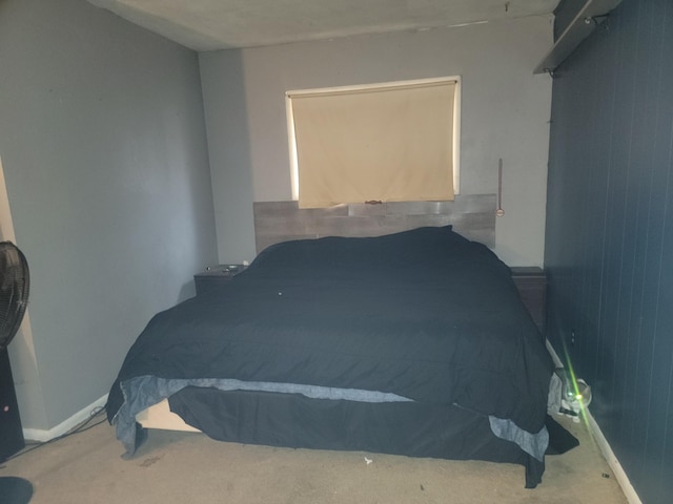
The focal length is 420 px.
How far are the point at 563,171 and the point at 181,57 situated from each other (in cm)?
309

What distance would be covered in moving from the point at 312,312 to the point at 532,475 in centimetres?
121

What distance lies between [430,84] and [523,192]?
3.74 feet

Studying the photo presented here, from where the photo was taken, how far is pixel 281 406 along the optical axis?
6.64 ft

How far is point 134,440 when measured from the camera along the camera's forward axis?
2.13 m

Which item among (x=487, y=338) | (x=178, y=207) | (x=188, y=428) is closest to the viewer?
(x=487, y=338)

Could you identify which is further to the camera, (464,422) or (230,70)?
(230,70)

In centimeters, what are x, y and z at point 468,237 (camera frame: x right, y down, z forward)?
(110, -12, 353)

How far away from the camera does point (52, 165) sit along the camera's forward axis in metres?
2.32

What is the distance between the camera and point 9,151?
2.10 m

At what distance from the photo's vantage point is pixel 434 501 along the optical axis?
70.0 inches

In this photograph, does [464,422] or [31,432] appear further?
[31,432]

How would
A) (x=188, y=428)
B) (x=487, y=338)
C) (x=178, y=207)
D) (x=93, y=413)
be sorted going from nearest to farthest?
(x=487, y=338) → (x=188, y=428) → (x=93, y=413) → (x=178, y=207)

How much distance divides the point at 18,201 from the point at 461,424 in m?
2.40

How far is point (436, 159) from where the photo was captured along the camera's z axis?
11.4ft

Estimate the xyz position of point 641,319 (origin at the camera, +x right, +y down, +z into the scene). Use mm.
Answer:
(1159, 257, 1611)

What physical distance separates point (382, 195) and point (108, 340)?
2.31 m

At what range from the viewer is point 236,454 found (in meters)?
2.15

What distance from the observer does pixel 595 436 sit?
2.13 metres

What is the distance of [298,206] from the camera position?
12.5ft

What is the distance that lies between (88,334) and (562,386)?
8.82 feet

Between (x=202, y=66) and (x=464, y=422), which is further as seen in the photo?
(x=202, y=66)

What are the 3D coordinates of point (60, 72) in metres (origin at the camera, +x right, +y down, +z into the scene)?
(-1.55, -1.00, 2.38)
